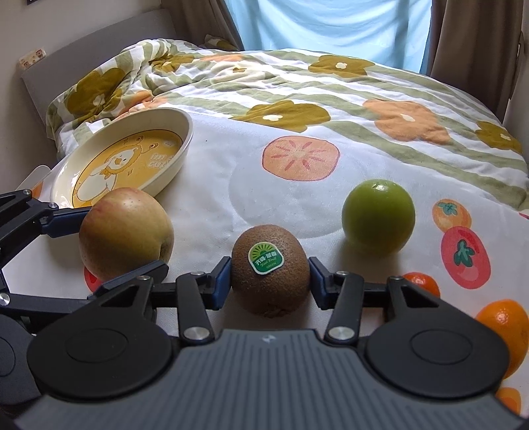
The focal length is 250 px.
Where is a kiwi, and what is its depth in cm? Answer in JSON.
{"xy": [276, 293], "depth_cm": 11.5}
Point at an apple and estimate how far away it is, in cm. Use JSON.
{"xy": [125, 232], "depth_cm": 12.8}
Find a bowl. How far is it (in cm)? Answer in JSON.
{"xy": [140, 151], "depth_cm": 28.3}
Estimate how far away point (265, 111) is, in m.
0.683
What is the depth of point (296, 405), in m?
0.035
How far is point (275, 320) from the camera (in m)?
0.147
